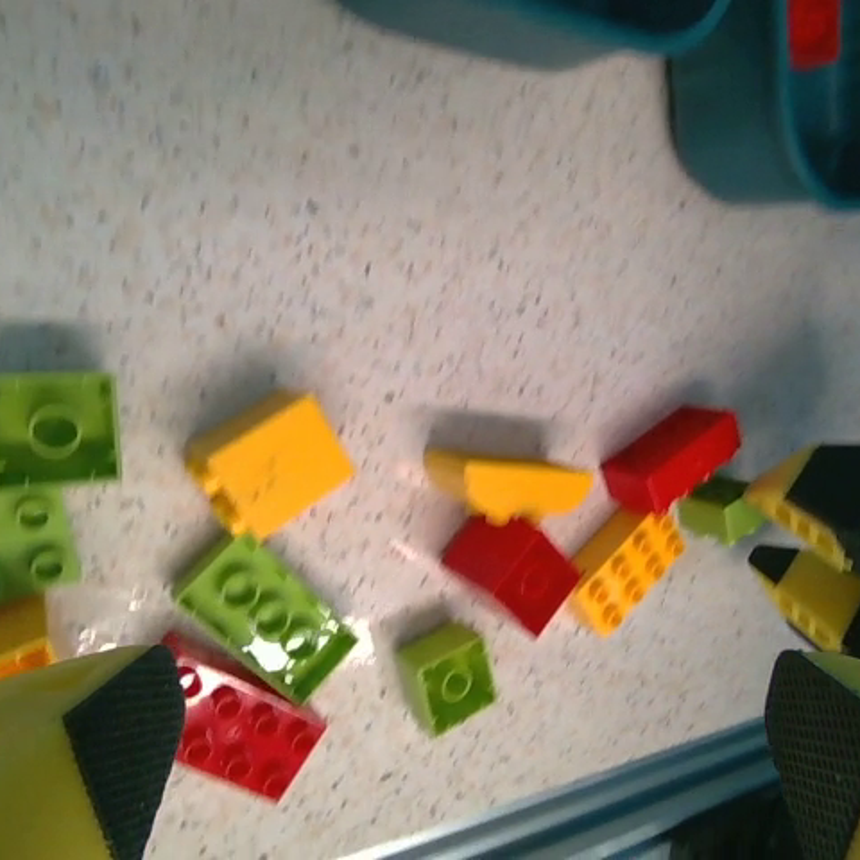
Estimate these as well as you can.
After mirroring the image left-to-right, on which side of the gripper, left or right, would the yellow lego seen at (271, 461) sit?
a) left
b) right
b)
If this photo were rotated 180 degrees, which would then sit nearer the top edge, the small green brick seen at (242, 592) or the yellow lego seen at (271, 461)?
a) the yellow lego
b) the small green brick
b)
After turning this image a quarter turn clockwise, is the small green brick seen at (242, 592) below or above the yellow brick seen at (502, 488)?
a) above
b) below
a)
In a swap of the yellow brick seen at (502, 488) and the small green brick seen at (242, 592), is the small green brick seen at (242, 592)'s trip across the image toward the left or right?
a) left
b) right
b)
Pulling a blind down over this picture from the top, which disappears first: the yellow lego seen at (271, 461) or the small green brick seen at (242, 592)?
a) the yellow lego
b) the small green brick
a)
